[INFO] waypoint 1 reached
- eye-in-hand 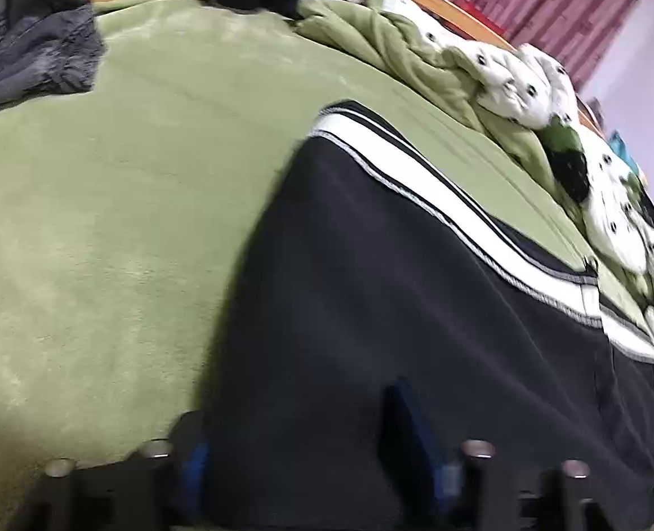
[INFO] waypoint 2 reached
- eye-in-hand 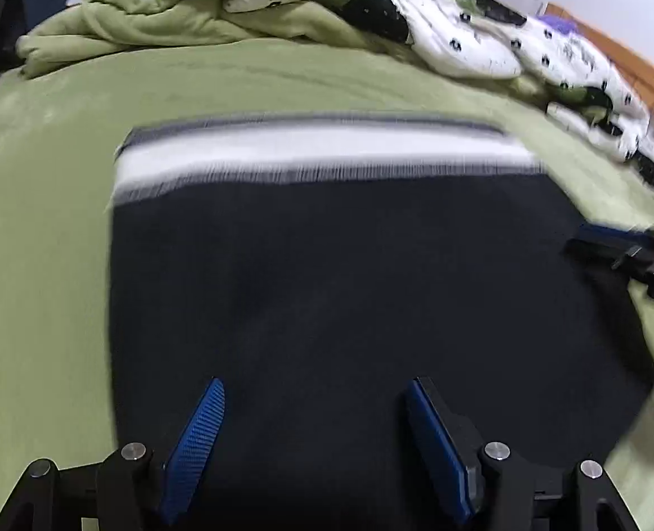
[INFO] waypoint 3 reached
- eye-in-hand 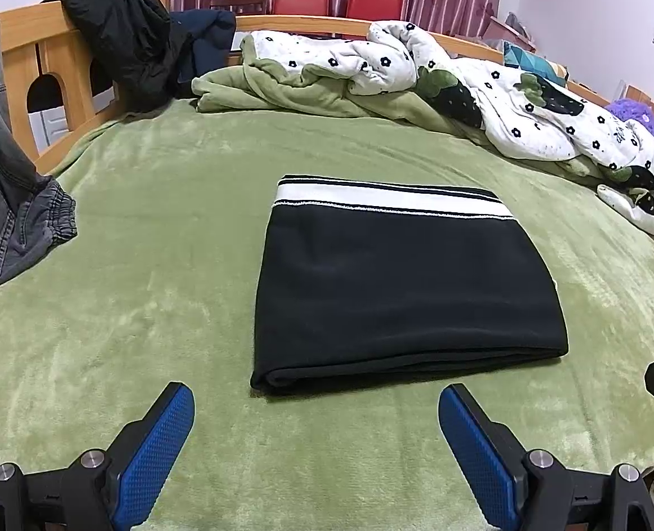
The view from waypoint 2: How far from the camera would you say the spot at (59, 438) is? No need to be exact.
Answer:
103mm
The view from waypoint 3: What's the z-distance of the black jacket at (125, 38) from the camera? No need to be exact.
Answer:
605mm
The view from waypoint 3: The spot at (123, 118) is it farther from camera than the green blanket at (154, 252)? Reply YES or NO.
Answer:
YES
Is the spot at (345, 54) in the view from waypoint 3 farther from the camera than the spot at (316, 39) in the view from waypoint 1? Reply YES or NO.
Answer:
YES
